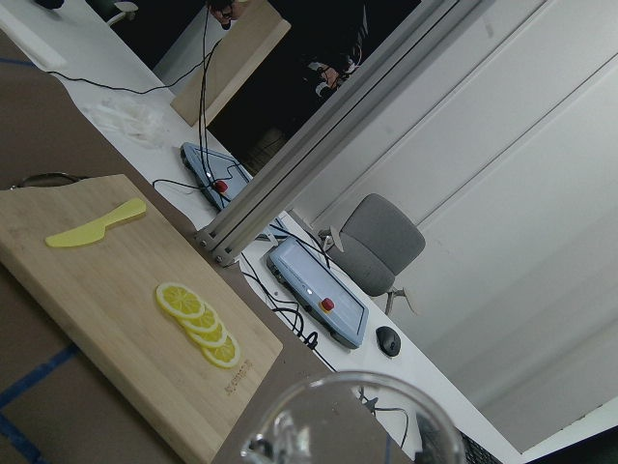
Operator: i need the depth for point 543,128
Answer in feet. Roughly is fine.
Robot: 7 feet
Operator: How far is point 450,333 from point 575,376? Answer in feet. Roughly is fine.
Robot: 2 feet
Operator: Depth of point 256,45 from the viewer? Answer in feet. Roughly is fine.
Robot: 4 feet
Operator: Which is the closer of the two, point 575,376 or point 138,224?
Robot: point 138,224
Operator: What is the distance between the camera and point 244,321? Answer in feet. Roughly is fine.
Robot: 2 feet
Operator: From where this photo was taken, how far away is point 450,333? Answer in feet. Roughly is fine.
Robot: 9 feet
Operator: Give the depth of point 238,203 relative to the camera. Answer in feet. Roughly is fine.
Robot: 2 feet
